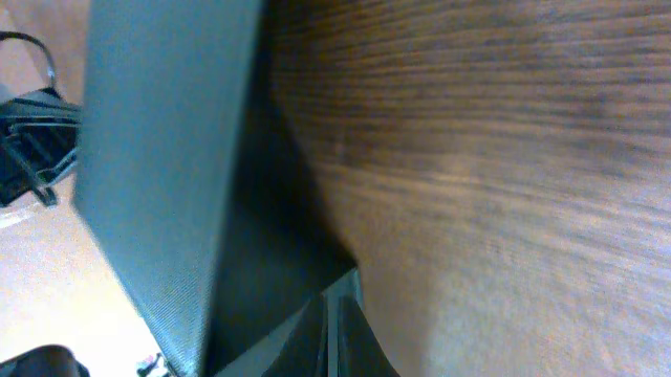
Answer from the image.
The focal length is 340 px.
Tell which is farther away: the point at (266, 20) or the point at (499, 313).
It would be the point at (266, 20).
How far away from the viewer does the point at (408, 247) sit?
About 5.3 inches from the camera.
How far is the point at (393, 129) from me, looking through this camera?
Roughly 4.5 inches.
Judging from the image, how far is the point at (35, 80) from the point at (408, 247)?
They're about 34.7 inches apart.
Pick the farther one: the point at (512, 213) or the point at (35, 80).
The point at (35, 80) is the more distant one.
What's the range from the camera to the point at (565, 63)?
The depth is 2.9 inches.
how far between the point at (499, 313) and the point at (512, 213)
roughly 1.6 inches
